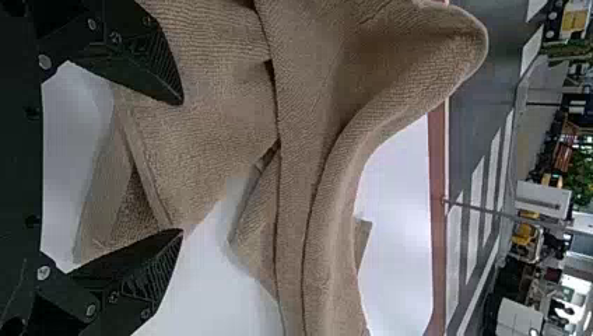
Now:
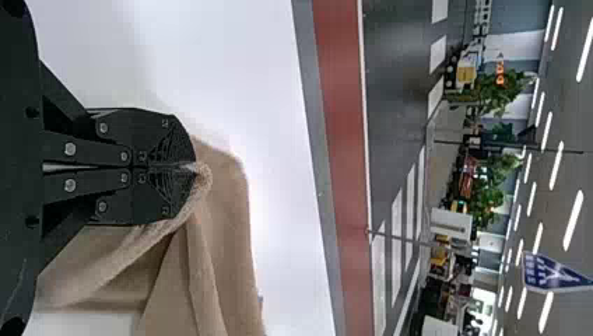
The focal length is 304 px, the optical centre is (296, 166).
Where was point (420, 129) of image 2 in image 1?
[509, 89]
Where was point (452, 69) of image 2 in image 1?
[556, 15]
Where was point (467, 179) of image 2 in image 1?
[565, 150]
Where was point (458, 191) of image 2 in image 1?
[551, 162]
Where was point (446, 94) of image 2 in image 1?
[546, 47]
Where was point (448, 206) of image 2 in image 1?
[537, 180]
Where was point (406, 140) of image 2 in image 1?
[492, 102]
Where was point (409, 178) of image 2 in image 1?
[493, 145]
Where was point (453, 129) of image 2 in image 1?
[551, 89]
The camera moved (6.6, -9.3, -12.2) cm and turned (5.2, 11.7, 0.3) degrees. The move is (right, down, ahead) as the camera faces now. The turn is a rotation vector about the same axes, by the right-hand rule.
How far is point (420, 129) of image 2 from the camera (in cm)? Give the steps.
Match in image 1: (509, 89)
Lens distortion: small
Without the rotation = (509, 89) rotated by (-5.2, -11.7, -0.3) degrees = (424, 124)
Disparity in y = 124 − 129 = -5 px, too small to triangulate
Depth ≈ 591.8 cm
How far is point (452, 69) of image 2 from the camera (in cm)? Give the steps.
Match in image 1: (556, 15)
Lens distortion: small
Without the rotation = (556, 15) rotated by (-5.2, -11.7, -0.3) degrees = (456, 64)
Disparity in y = 64 − 69 = -5 px, too small to triangulate
Depth ≈ 792.2 cm
